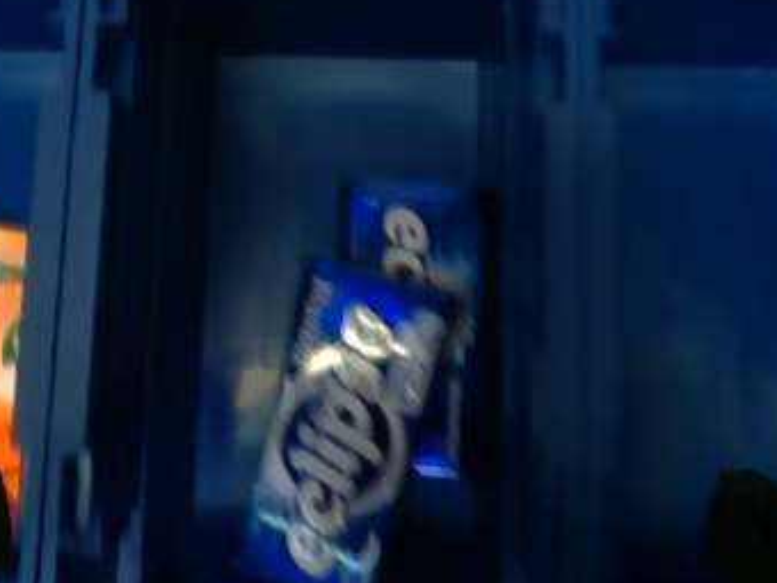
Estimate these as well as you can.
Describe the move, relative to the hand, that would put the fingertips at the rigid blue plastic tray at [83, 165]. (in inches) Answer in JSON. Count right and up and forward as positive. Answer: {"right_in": -2.2, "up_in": 0.7, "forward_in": 2.4}
